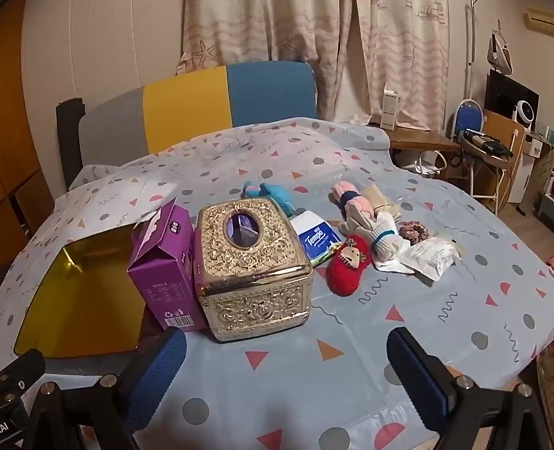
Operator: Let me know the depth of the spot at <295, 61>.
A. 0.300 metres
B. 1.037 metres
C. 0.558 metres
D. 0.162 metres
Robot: B. 1.037 metres
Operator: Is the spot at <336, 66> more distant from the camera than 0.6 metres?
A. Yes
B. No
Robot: A. Yes
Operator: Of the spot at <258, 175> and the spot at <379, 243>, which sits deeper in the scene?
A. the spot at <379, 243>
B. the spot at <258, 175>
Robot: B. the spot at <258, 175>
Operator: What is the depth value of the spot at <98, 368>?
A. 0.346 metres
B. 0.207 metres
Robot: B. 0.207 metres
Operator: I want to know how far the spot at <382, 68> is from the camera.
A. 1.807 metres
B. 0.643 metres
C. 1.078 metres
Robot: C. 1.078 metres
